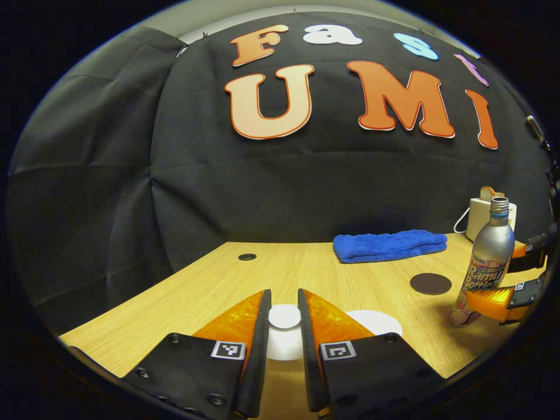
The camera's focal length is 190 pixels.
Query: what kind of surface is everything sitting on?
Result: it's a light wood-look table top.
Query: Camera distance of the worktop located at (210,286)?
Result: 36.6cm.
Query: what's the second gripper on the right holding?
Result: a bottle
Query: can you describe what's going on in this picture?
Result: a gripper with orange and black fingers is reaching over a table towards a small white round item. there's a folded blue cloth towards the back and a bottle over on the right by another gripper. big colourful letters hang on a black curtain behind it all.
Query: What depth would a depth sensor at the camera report for the surface at (402,327)?
Result: 17.4cm.
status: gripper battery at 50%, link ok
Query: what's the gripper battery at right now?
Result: 50%
Query: What is the distance between the point located at (284,317) and the surface at (221,287), measured point to point?
Result: 31.4cm.
Query: For the log: distance between the worktop located at (210,286) and the surface at (126,180)?
Result: 49.6cm.
